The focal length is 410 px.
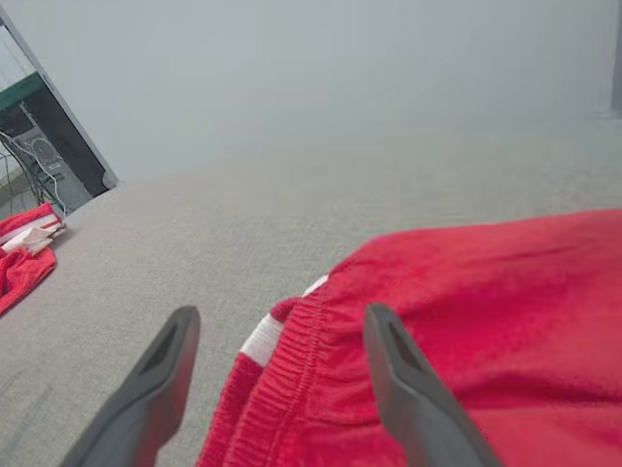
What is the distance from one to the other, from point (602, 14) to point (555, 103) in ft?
0.339

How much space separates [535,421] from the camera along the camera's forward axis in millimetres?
99

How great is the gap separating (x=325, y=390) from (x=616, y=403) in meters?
0.076

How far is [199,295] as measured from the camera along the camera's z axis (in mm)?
264

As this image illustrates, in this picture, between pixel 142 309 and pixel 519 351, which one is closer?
pixel 519 351

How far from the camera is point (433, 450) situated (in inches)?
2.64

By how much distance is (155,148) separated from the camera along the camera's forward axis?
0.887 m

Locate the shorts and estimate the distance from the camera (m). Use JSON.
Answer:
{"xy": [560, 323], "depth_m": 0.117}

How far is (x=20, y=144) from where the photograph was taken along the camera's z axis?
1.537 meters

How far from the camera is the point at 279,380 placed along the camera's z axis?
13.7 centimetres

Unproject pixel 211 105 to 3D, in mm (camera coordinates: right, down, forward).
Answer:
(-183, -232, 761)

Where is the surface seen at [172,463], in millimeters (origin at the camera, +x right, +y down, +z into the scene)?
(-63, 104, 170)

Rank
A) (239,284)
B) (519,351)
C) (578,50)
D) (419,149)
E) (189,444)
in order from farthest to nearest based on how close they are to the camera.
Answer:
1. (578,50)
2. (419,149)
3. (239,284)
4. (189,444)
5. (519,351)

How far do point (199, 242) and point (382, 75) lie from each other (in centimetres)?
41.7

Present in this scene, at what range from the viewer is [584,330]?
0.375 feet

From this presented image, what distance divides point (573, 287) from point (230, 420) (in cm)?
11.6

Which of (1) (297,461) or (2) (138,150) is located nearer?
(1) (297,461)

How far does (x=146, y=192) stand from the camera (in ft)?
1.627
